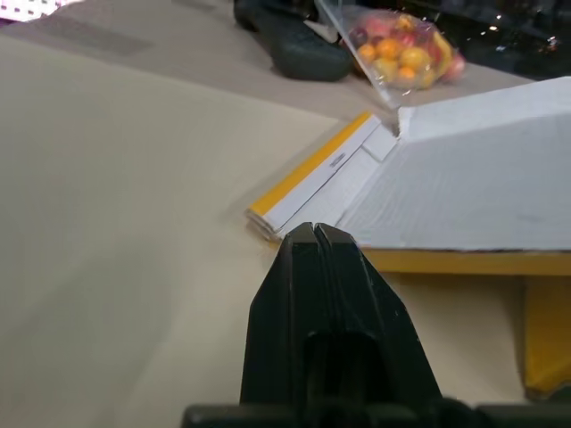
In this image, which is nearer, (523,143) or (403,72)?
(523,143)

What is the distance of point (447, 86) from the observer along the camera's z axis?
0.453 m

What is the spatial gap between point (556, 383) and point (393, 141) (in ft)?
0.648

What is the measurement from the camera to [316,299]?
63mm

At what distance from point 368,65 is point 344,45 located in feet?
0.109

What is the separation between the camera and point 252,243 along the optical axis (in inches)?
6.75

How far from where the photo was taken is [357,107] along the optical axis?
33.5cm

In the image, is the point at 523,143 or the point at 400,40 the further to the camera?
the point at 400,40

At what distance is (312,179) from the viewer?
0.211 m

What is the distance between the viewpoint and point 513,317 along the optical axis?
0.560 feet

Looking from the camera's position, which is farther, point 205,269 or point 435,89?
point 435,89

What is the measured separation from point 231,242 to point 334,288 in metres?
0.110

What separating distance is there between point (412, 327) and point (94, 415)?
0.099 m

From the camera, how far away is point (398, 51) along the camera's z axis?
37.6 centimetres

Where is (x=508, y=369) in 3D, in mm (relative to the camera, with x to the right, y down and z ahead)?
(95, 66, 149)

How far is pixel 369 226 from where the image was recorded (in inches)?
7.19

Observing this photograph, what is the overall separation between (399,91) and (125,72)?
0.862 feet

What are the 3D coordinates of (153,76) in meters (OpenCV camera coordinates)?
(-0.112, -0.118, 0.295)

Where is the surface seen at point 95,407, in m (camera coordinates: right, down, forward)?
(-0.058, 0.059, 0.106)

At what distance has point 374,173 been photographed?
9.77 inches

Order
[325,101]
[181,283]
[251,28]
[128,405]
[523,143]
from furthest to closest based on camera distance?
[251,28], [325,101], [523,143], [181,283], [128,405]

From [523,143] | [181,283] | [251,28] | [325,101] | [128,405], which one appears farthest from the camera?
[251,28]

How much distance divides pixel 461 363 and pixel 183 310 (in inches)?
4.59
